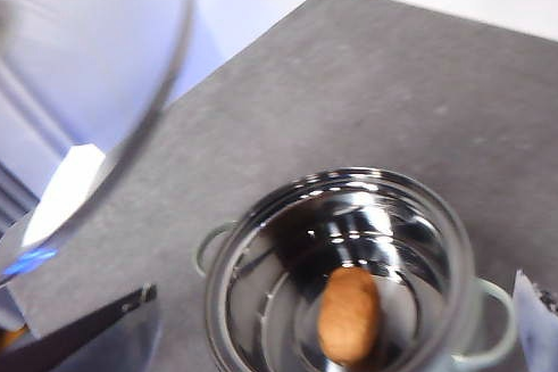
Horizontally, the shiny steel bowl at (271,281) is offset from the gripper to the left.
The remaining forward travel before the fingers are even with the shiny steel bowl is 35.3 cm.
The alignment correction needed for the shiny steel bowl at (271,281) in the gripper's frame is 7.3 cm left and 20.1 cm down.
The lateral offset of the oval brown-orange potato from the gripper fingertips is 0.6 cm right.
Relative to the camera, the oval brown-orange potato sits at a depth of 44.4 cm.
